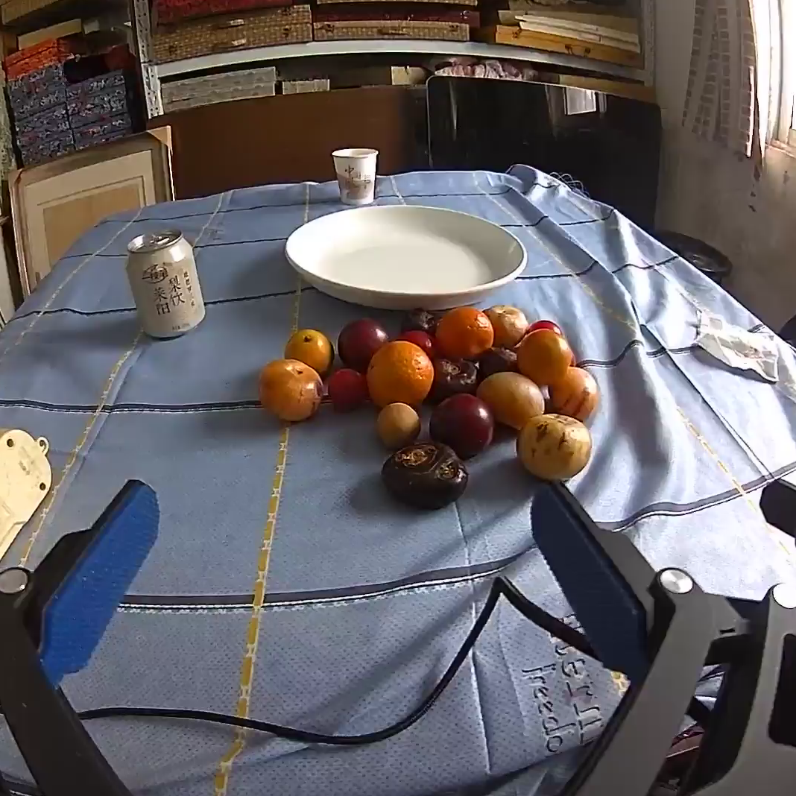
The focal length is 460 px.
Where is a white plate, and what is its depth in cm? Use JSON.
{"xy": [397, 258], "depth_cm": 51.6}
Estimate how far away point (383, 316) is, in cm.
41.8
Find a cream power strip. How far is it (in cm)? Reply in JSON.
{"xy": [0, 484], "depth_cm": 21.8}
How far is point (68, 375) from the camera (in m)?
0.365
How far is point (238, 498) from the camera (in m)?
0.255
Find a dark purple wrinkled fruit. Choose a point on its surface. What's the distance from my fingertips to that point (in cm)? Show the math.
Where the fingertips would meet: pixel (343, 477), depth ≈ 13.1 cm
Dark purple wrinkled fruit: pixel (426, 477), depth ≈ 23.5 cm
Ahead = object depth − fingertip depth = 23.5 − 13.1 = 10.4 cm
Right of the fingertips ≈ 4.4 cm
Down from the fingertips ≈ 2.8 cm
Distance = √(ahead² + right² + down²) = √(10.4² + 4.4² + 2.8²) = 11.6 cm
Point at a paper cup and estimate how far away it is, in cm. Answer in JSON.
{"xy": [352, 164], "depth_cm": 66.8}
